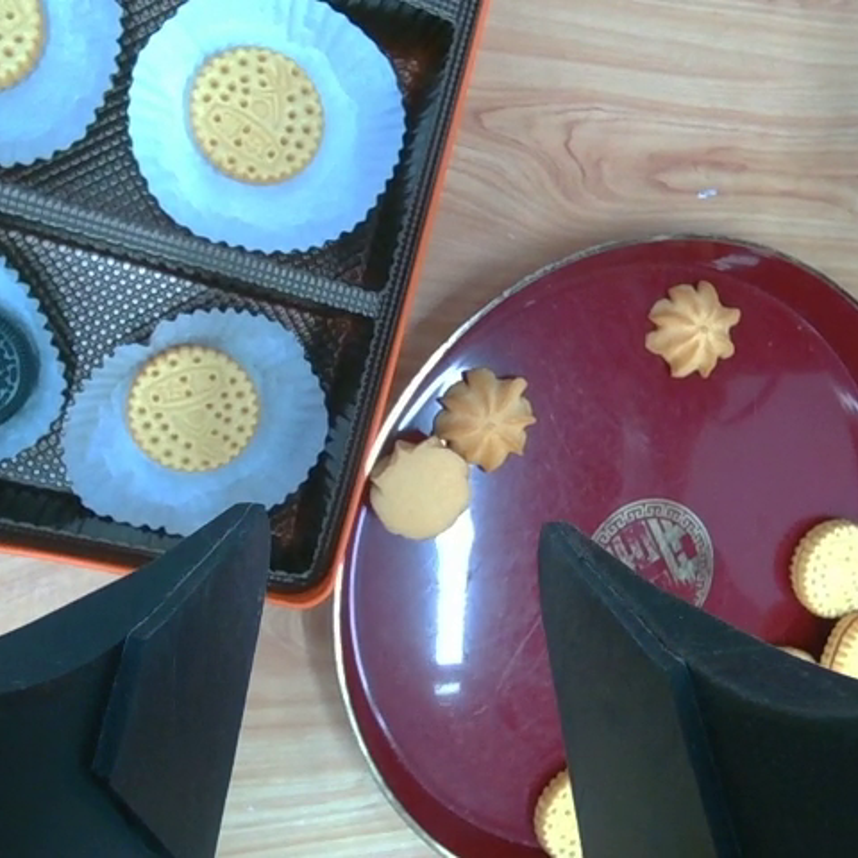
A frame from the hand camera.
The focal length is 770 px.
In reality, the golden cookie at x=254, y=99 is 1.9 inches wide.
